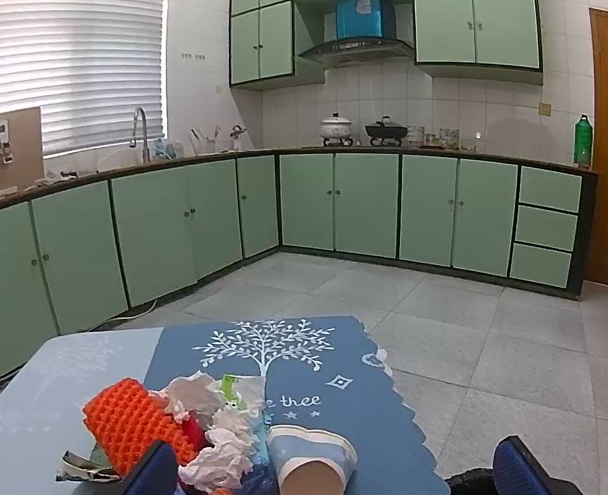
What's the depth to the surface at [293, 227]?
Somewhere near 2.85 metres.
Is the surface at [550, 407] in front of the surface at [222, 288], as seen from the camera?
Yes.
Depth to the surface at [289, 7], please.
Approximately 2.53 metres.
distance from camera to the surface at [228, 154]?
Close to 2.40 metres.
